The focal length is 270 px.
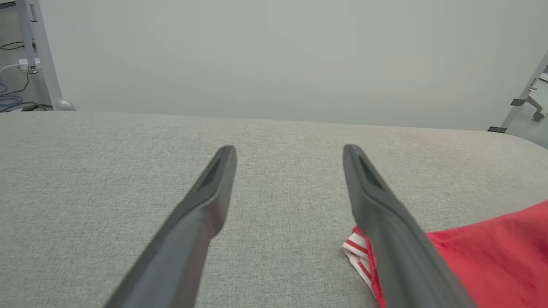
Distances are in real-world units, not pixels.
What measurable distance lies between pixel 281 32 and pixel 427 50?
1.169 feet

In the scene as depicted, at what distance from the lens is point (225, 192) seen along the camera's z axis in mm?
88

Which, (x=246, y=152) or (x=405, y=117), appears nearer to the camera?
(x=246, y=152)

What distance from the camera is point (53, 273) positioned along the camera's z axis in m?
0.199

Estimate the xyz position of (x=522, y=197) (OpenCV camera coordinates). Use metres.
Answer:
(0.339, 0.060, 0.355)

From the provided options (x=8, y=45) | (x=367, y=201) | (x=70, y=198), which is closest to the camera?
(x=367, y=201)

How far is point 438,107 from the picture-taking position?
71.9 cm

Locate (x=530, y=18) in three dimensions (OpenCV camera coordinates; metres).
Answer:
(0.613, -0.322, 0.585)

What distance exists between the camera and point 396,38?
23.61 inches

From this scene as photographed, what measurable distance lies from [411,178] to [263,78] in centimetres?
41.4

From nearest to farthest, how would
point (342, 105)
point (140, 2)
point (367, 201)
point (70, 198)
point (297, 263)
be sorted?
point (367, 201) → point (297, 263) → point (70, 198) → point (140, 2) → point (342, 105)

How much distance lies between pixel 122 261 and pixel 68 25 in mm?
583

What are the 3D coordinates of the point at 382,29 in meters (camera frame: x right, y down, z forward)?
(0.247, -0.283, 0.587)

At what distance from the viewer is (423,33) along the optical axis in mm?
597

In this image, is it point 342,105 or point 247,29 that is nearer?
point 247,29

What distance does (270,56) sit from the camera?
0.610m

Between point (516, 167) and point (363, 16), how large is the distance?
1.341ft

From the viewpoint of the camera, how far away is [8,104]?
1.053 m

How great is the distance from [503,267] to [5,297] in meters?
0.401

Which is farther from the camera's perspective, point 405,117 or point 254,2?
point 405,117

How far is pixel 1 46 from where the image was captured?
5.099 ft

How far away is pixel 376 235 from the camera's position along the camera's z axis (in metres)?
0.079

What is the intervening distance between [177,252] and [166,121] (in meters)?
0.369
